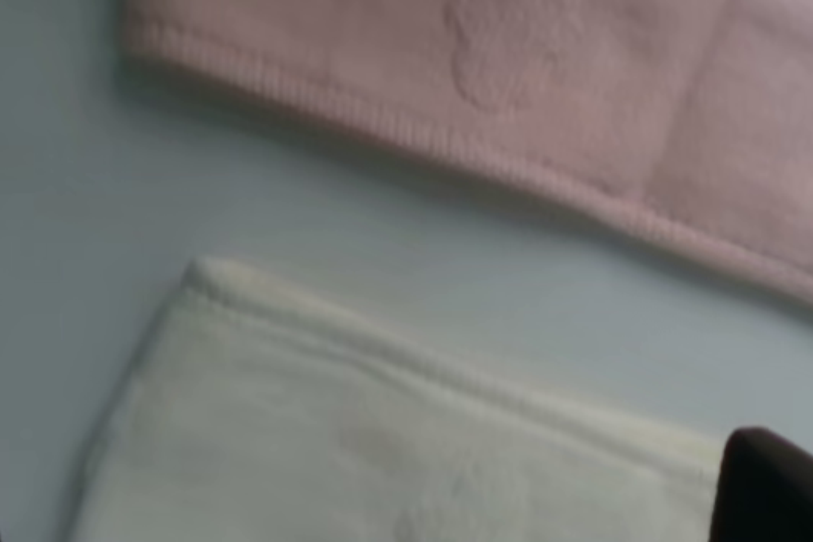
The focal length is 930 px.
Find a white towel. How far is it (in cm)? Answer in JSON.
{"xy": [288, 447], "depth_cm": 20.4}
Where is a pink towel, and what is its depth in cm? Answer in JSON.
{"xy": [581, 28], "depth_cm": 19.3}
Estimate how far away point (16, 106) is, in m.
0.20
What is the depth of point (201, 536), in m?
0.21
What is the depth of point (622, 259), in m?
0.20
